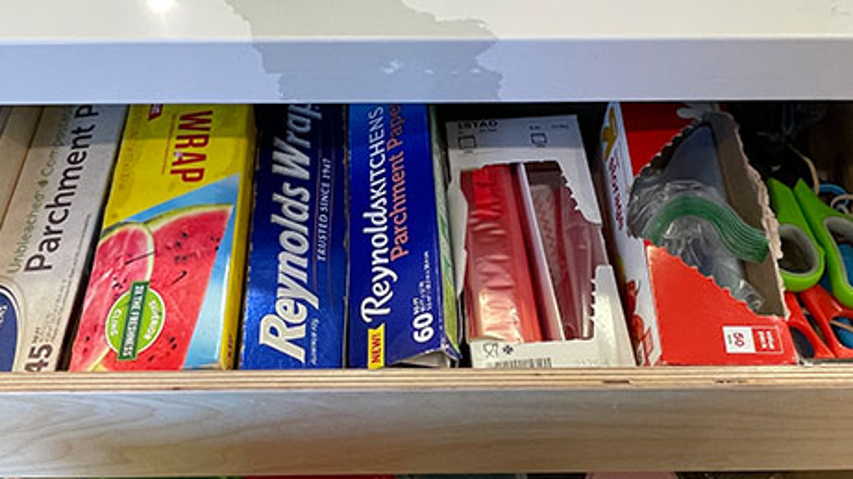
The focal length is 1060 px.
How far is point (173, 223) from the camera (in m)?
0.633
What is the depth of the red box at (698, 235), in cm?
61.2
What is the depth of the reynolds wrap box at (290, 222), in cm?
65.3
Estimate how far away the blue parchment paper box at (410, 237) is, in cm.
64.1
